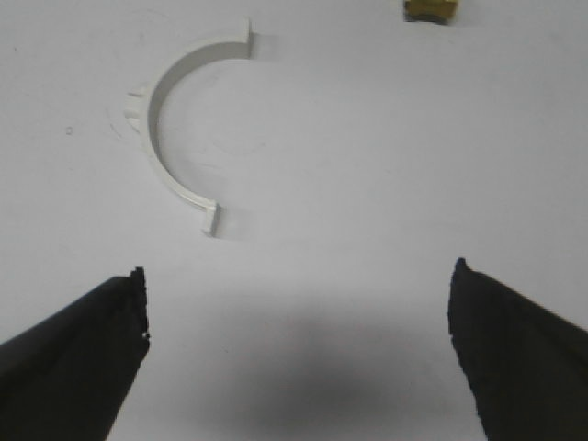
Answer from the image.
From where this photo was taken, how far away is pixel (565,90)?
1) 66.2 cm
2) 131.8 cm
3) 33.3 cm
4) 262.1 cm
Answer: 3) 33.3 cm
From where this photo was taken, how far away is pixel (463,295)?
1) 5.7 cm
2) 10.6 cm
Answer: 2) 10.6 cm
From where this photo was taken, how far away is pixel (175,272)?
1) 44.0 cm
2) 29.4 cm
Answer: 2) 29.4 cm
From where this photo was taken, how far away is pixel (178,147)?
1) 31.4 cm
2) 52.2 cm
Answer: 1) 31.4 cm
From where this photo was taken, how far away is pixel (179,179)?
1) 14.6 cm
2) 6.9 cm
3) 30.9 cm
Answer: 3) 30.9 cm
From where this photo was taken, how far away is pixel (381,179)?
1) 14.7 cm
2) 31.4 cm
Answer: 2) 31.4 cm
